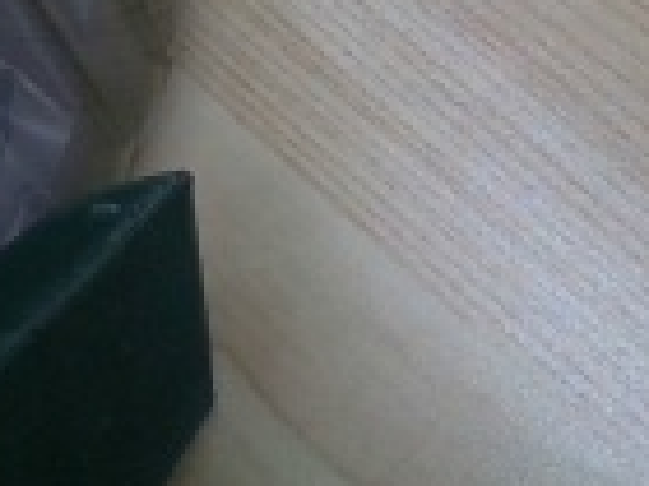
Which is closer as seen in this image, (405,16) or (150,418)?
(150,418)

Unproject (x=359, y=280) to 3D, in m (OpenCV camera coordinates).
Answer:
(0.004, 0.004, 0.108)

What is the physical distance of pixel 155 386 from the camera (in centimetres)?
8.5

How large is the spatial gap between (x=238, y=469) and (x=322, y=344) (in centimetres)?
1.4

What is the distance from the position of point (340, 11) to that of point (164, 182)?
0.143 feet

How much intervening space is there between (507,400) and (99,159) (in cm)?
5.0

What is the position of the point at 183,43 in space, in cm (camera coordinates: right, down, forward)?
(-1.6, -2.4, 12.4)

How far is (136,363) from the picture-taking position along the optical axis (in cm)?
8.1

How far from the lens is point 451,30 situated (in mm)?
118

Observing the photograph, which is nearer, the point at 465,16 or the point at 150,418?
the point at 150,418

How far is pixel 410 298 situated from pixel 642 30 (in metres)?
0.042

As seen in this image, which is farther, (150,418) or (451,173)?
(451,173)

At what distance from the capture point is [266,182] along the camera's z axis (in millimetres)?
114

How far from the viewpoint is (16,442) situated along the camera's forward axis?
0.223 feet

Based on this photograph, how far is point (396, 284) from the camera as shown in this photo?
106 mm

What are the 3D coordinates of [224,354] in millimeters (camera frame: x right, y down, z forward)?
(-9, 11, 107)

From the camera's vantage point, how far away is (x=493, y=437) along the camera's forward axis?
9.8 centimetres

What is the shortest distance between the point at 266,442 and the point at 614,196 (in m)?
0.043

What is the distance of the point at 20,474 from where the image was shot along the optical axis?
68 mm

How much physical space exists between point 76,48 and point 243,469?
0.044 meters

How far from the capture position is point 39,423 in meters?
0.070
